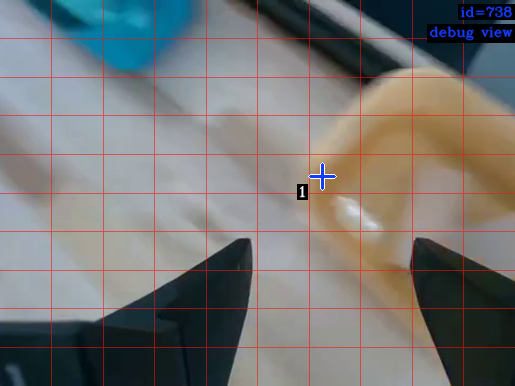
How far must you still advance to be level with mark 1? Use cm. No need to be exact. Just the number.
10
